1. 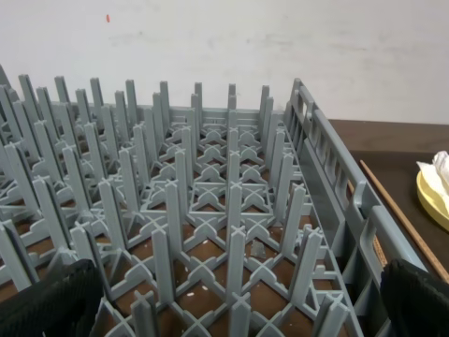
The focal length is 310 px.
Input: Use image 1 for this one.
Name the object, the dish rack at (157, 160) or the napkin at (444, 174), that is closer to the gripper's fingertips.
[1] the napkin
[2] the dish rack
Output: [2] the dish rack
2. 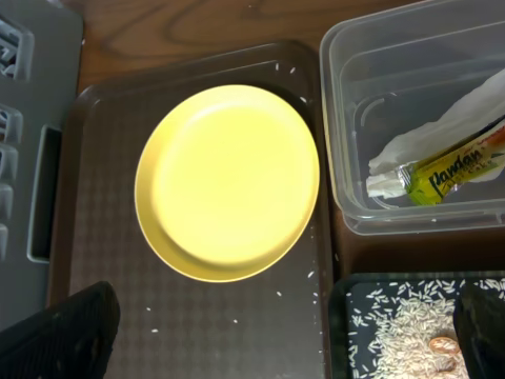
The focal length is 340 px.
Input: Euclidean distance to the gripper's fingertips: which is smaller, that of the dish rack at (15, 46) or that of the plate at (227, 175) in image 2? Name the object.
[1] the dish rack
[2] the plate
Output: [2] the plate
